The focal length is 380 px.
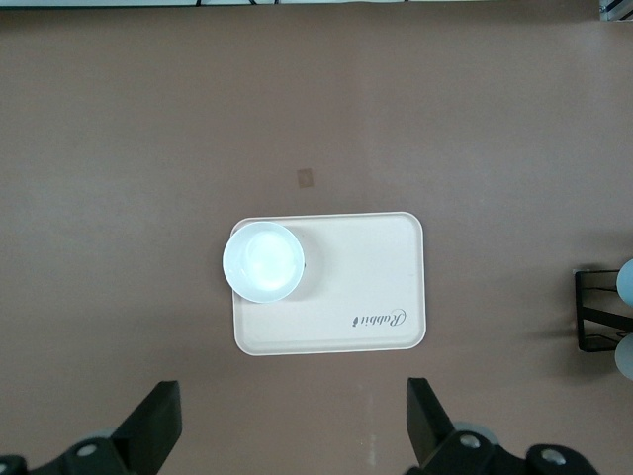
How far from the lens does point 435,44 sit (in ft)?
2.017

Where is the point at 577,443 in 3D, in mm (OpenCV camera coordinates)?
(420, 329, 620)

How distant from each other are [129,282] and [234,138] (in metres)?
0.288

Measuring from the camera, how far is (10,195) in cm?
61.0

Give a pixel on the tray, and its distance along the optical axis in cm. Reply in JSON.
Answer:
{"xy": [366, 268], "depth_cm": 61.5}

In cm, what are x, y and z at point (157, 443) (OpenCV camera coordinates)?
(-5.5, 6.8, 12.8)

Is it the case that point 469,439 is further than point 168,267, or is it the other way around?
point 168,267

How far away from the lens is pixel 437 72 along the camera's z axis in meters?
0.615

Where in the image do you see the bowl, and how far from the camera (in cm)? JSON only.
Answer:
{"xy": [264, 261], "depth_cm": 59.7}

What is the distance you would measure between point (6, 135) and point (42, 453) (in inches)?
20.24

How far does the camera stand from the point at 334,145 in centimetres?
61.5

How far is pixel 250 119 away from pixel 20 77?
0.375 metres

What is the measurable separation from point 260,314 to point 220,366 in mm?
107

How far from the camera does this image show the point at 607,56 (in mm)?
617

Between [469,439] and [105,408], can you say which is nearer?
[469,439]

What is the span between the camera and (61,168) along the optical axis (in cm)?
61.1

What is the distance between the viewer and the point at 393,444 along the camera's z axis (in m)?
0.618

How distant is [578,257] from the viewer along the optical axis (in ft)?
2.036
